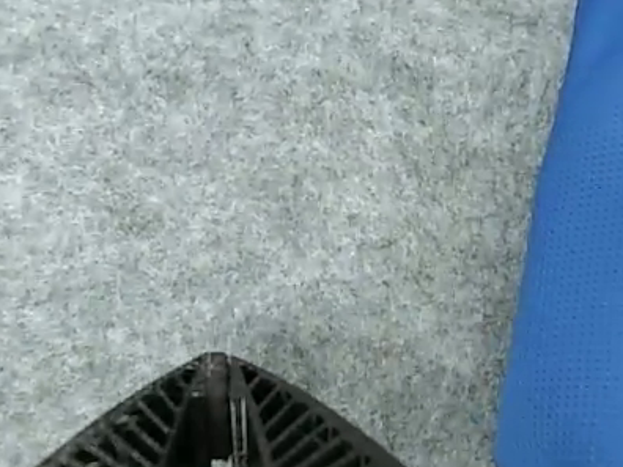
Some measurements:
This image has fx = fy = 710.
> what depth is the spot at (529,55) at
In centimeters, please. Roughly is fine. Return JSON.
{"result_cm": 17}
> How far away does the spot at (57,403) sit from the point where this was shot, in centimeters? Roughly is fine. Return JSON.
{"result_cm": 14}
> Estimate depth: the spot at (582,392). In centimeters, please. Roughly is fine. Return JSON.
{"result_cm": 12}
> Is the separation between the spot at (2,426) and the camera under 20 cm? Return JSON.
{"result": true}
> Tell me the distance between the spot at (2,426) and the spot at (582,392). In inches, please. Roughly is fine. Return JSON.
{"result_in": 4}
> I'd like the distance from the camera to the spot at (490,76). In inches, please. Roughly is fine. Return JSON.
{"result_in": 7}
